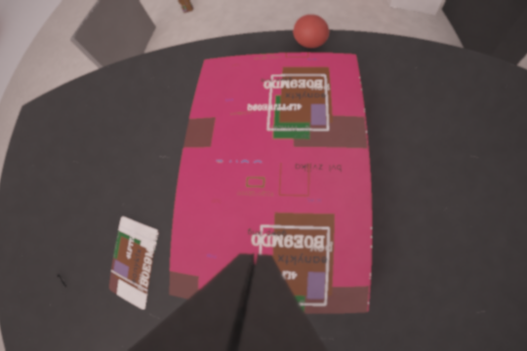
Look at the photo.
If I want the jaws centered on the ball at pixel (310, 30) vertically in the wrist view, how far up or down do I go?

6.1 inches up

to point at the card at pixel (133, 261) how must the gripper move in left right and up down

5.6 inches left / 2.9 inches down

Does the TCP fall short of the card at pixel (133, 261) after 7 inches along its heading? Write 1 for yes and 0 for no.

0

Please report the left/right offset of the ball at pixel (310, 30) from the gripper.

1.5 inches right

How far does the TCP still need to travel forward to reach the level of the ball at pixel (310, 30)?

6.1 inches

